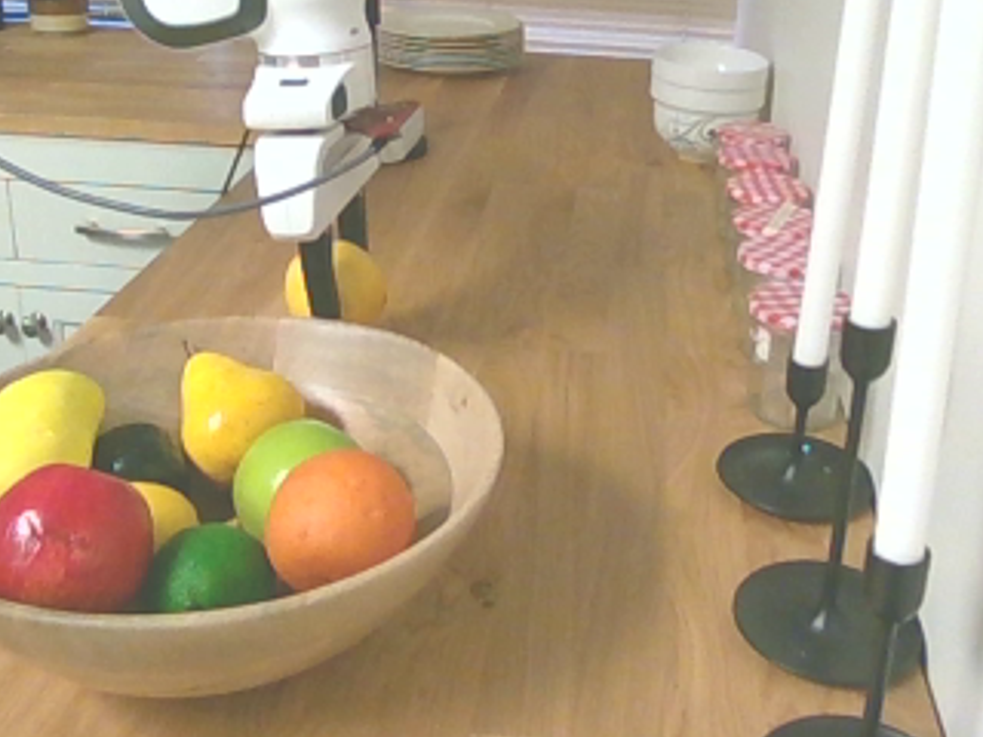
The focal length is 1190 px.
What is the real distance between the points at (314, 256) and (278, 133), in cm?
10.9
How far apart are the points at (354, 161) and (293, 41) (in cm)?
12.1
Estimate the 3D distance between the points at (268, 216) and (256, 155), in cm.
4.4
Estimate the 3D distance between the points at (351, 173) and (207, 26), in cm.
16.2
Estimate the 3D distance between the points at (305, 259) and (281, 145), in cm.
10.8
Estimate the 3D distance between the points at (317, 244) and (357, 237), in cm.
8.8
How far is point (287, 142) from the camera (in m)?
0.837
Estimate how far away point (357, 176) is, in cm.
95.2
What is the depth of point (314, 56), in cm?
86.5
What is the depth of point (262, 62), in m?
0.882
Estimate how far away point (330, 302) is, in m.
0.922
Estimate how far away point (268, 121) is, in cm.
83.5
